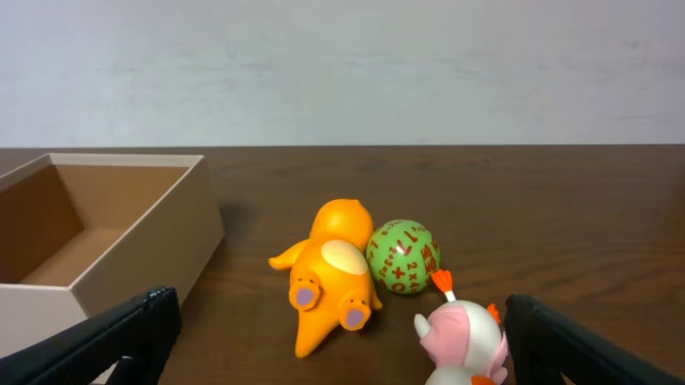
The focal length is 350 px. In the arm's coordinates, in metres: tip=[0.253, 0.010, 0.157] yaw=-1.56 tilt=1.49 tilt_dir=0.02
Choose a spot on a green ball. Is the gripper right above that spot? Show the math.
Green ball: at (404, 257)
Where the gripper would land: below the image
Gap right in the image ≈ 0.042 m
Gap up in the image ≈ 0.155 m
Image right, in the arm's axes = (cos(yaw), sin(yaw)) = (cos(-1.56), sin(-1.56)) = (0.011, -1.000)
Image up, in the arm's axes = (-sin(yaw), cos(yaw)) = (1.000, 0.011)
Move = gap right · image right + gap up · image up = 0.042 · (0.011, -1.000) + 0.155 · (1.000, 0.011) = (0.155, -0.040) m
Goal = tip + move = (0.253, 0.010) + (0.155, -0.040) = (0.408, -0.030) m
Length of the move = √(0.155² + (-0.040)²) = 0.160 m
Lined up (within 0.02 m)? 0.160 ≥ 0.02, so no
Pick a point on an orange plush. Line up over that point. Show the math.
Orange plush: at (333, 275)
Where the gripper would land: below the image
Gap right in the image ≈ -0.013 m
Gap up in the image ≈ 0.119 m
Image right, in the arm's axes = (cos(yaw), sin(yaw)) = (cos(-1.56), sin(-1.56)) = (0.011, -1.000)
Image up, in the arm's axes = (-sin(yaw), cos(yaw)) = (1.000, 0.011)
Move = gap right · image right + gap up · image up = -0.013 · (0.011, -1.000) + 0.119 · (1.000, 0.011) = (0.119, 0.014) m
Goal = tip + move = (0.253, 0.010) + (0.119, 0.014) = (0.372, 0.024) m
Length of the move = √(0.119² + 0.014²) = 0.120 m
Already lined up (within 0.02 m)? 0.120 ≥ 0.02, so no
